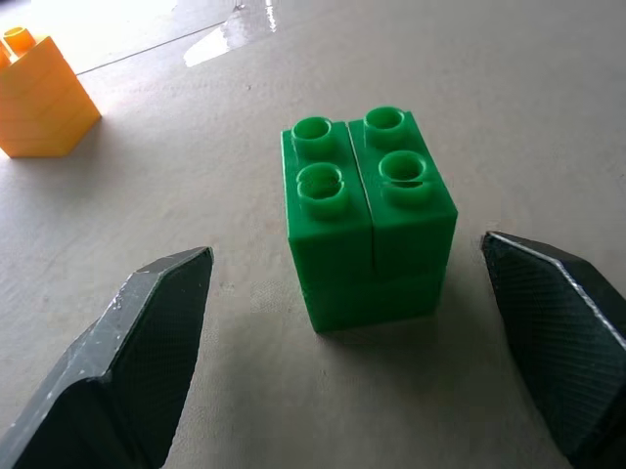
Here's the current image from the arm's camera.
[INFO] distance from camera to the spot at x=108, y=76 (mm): 235
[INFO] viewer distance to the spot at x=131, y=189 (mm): 155
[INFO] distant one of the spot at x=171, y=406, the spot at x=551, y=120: spot at x=551, y=120
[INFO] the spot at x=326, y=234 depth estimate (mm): 74
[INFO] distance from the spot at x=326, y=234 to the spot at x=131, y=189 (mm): 112
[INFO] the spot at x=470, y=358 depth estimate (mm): 90
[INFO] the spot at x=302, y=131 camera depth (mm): 92
